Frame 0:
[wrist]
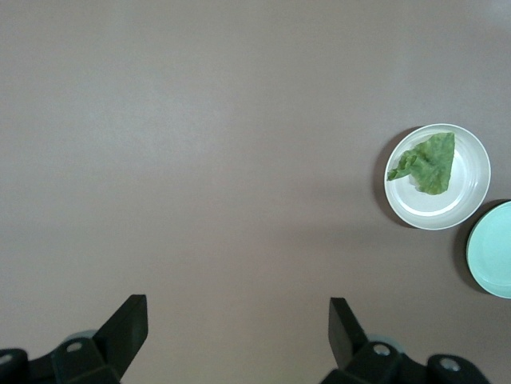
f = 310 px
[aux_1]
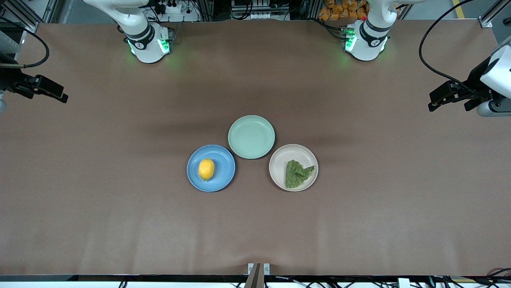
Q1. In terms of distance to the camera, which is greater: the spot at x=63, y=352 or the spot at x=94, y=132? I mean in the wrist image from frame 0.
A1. the spot at x=94, y=132

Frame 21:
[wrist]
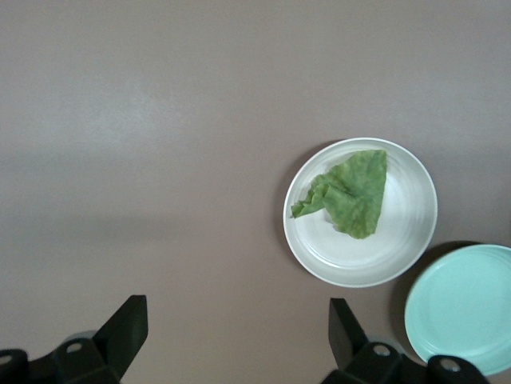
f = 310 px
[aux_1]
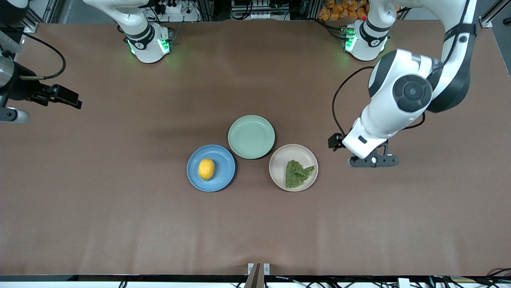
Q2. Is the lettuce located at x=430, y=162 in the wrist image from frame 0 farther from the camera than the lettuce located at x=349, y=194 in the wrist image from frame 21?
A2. yes

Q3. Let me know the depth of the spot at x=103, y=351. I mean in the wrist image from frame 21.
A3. 11.2 cm

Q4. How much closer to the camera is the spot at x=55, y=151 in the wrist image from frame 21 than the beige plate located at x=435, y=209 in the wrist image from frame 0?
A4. 19.2 cm

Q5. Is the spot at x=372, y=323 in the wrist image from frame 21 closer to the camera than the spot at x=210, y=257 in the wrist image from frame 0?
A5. yes

